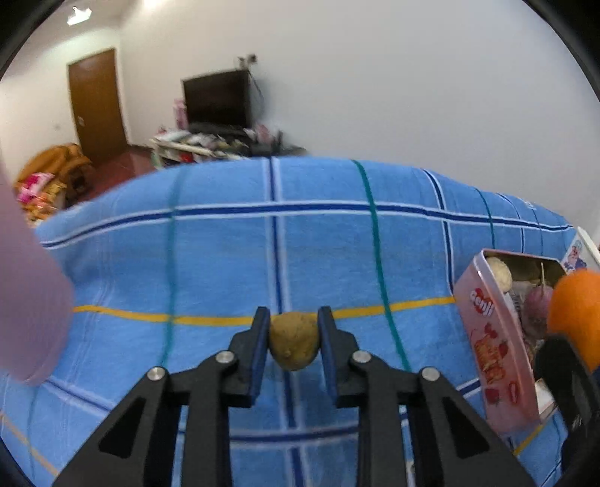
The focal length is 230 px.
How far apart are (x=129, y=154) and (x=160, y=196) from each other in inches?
164.09

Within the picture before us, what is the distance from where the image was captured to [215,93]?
1.290 metres

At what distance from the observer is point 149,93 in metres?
1.912

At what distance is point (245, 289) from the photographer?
15.8 cm

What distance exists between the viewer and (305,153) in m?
1.384

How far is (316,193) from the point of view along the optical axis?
0.176 meters

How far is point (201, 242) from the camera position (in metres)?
0.160

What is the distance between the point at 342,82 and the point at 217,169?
1.230 m

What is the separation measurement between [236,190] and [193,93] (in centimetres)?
191.8

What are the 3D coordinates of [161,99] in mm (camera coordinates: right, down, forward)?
(-1535, -1825, 1865)

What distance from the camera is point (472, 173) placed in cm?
85.4

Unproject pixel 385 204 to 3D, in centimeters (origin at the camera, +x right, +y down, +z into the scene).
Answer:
(7.7, -4.3, 17.9)

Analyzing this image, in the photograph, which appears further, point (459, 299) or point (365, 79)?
point (365, 79)

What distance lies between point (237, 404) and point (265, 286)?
3.86 inches

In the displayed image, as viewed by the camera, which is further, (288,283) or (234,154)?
(234,154)

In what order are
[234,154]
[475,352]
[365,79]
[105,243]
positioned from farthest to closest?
[234,154], [365,79], [105,243], [475,352]

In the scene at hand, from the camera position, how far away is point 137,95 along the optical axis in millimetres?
2070

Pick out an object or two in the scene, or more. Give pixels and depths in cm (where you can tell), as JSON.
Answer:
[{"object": "orange", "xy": [576, 314]}, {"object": "tin", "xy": [487, 337]}, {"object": "small brown fruit", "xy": [294, 341], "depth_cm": 10.0}, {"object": "blue checked cloth", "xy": [224, 262], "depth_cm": 16.0}]
